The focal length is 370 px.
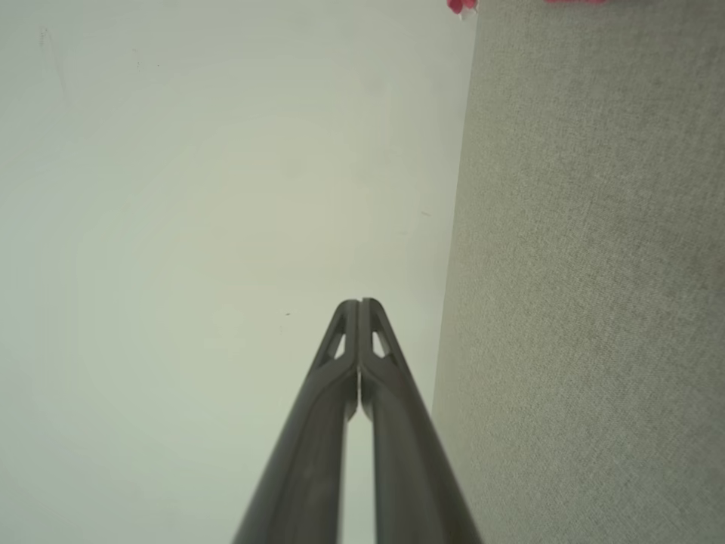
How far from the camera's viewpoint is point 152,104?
393 mm

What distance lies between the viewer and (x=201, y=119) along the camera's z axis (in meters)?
0.401

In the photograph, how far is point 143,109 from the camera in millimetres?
393

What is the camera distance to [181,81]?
1.291ft
